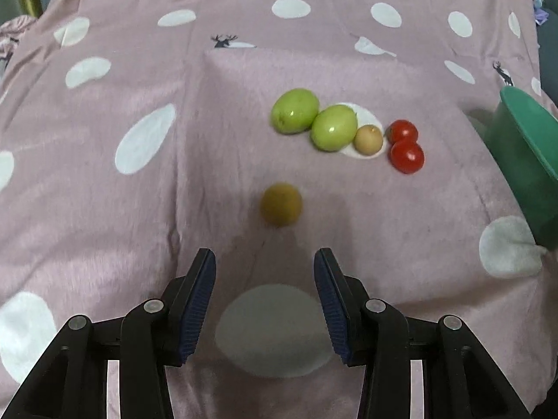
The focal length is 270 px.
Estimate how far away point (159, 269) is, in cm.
12.7
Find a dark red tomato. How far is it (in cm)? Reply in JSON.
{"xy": [400, 130], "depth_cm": 21.9}
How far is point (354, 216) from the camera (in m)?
0.187
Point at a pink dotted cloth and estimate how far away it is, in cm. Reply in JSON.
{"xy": [127, 148], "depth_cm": 20.5}
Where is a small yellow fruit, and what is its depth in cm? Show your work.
Pixel: (282, 200)
Opposite edges: (281, 183), (281, 226)
Size in the image = 226 - 183 = 43 px
Real size ~ 2.9 cm
Distance = focal length * real size / size in the image = 270 * 2.9 / 43 = 18.2 cm
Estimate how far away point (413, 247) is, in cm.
17.3
